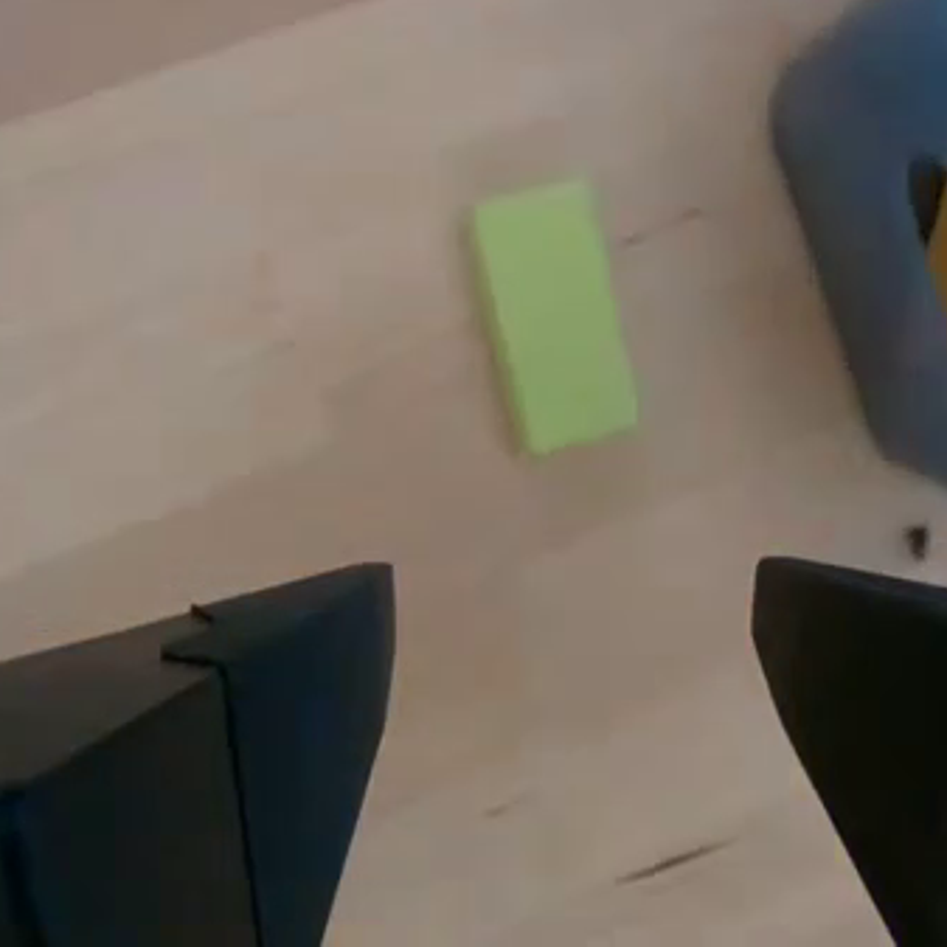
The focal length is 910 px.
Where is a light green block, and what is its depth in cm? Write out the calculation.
Pixel: (554, 316)
Edge pixels: (520, 189), (583, 443)
Apparent span = sqrt((583 - 520)^2 + (443 - 189)^2) = 262 px
Actual span ≈ 6.1 cm
Depth = focal length * actual span / apparent span = 910 * 6.1 / 262 = 21.2 cm
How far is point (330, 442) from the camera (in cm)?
22.2
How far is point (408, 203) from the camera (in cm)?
21.8
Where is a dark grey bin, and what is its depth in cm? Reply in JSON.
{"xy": [897, 358], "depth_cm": 22.1}
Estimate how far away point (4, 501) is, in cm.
20.8
